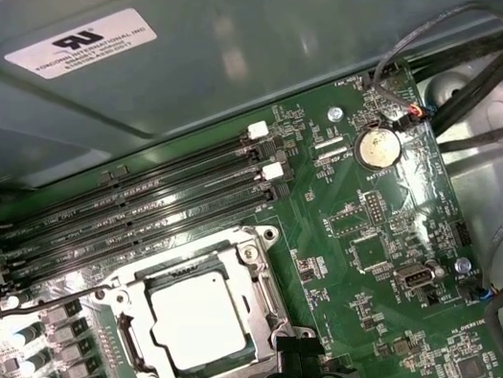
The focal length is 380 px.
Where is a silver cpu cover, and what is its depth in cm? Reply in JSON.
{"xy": [200, 316], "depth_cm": 18.8}
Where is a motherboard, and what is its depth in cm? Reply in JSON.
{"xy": [303, 216], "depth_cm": 19.5}
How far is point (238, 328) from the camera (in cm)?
18.8
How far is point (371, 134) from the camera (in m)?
0.188
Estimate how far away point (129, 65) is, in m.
0.103
